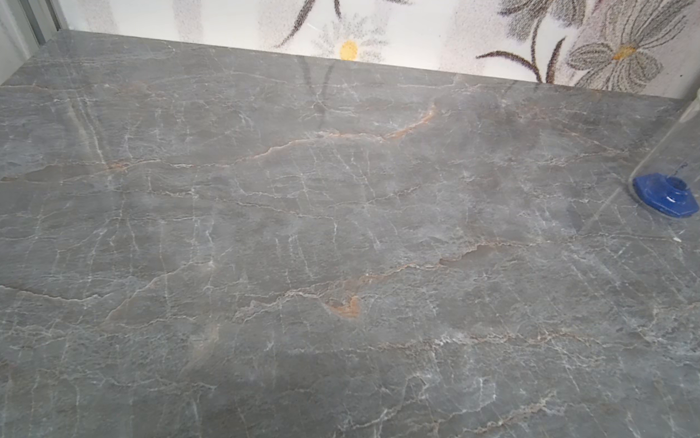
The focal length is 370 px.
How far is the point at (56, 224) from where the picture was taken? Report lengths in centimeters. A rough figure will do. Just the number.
20
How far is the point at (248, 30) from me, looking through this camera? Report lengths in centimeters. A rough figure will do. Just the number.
40
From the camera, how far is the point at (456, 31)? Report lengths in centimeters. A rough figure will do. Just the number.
42
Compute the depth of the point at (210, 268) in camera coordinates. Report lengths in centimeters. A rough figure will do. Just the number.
20
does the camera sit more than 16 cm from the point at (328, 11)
yes
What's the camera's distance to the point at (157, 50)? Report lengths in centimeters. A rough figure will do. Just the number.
36
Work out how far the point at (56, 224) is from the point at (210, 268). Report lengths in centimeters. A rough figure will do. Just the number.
10
